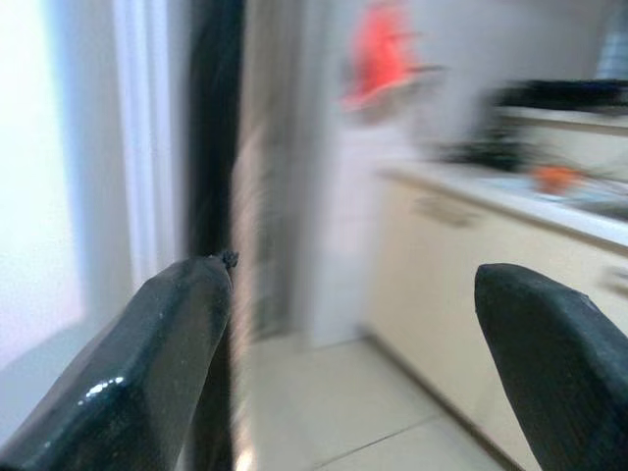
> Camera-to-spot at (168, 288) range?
approximately 7.3 centimetres
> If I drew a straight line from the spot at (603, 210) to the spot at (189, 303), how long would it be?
approximately 102.8 centimetres
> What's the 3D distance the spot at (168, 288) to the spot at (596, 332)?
approximately 7.4 centimetres
